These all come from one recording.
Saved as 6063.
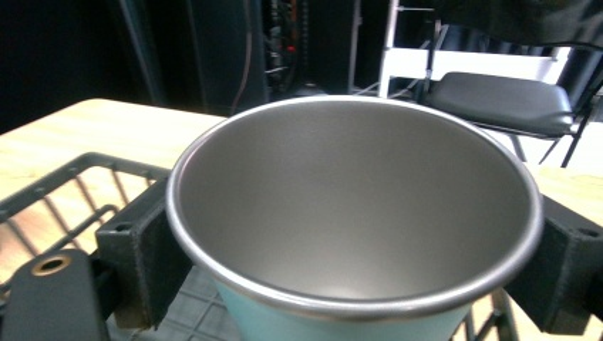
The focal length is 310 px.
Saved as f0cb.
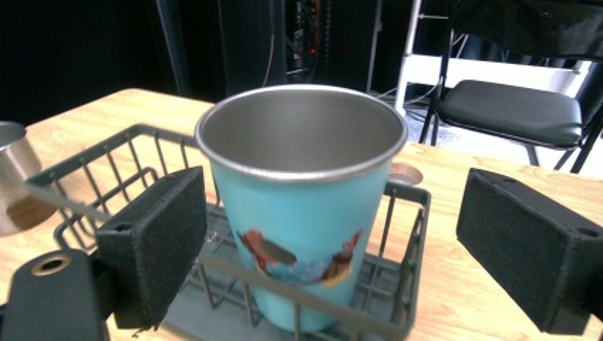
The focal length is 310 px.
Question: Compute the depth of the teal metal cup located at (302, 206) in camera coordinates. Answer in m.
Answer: 0.1

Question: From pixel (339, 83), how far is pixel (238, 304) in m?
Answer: 1.8

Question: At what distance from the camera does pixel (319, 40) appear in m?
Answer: 1.9

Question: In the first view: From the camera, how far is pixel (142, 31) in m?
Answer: 1.2

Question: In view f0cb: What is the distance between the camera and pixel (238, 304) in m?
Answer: 0.2

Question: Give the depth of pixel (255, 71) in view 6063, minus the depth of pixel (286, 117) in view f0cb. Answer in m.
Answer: 1.2

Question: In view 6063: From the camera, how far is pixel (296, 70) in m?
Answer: 1.9

